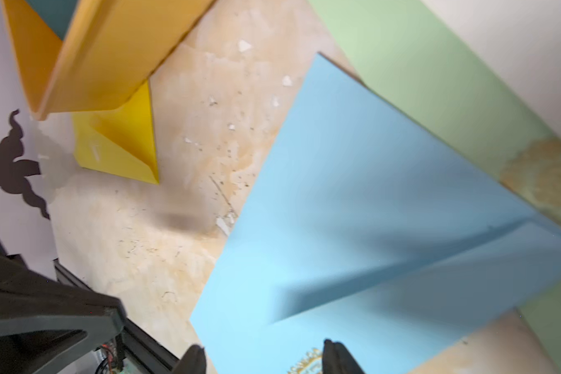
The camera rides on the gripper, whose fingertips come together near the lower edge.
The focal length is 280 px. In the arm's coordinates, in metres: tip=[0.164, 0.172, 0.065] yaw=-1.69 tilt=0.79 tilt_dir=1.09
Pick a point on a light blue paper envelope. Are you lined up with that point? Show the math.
Light blue paper envelope: pixel (383, 248)
Spot straight below the gripper: (346, 294)
Offset right in the picture: about 0.015 m
Offset up in the picture: about 0.026 m
Picture right, in the arm's axes = (cos(yaw), sin(yaw)) = (cos(-1.69), sin(-1.69)) = (-0.119, -0.993)
Picture up, in the arm's axes = (-sin(yaw), cos(yaw)) = (0.993, -0.119)
Move = offset right * picture right + offset up * picture up = 0.015 * (-0.119, -0.993) + 0.026 * (0.993, -0.119) = (0.024, -0.018) m
New position = tip + move = (0.164, 0.172) + (0.024, -0.018) = (0.188, 0.154) m
Distance to move = sqrt(0.024^2 + (-0.018)^2) = 0.030 m
Lined up (within 0.02 m)? 0.030 >= 0.02, so no
